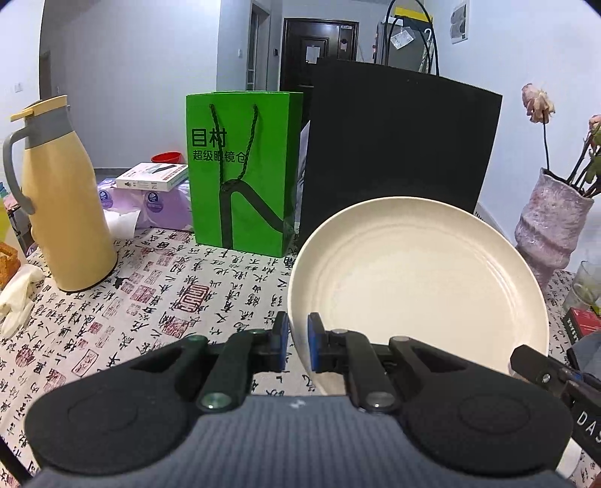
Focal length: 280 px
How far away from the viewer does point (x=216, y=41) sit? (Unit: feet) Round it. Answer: 7 feet
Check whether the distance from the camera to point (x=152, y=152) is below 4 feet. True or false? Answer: false
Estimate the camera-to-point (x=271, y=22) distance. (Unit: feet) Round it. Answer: 10 feet
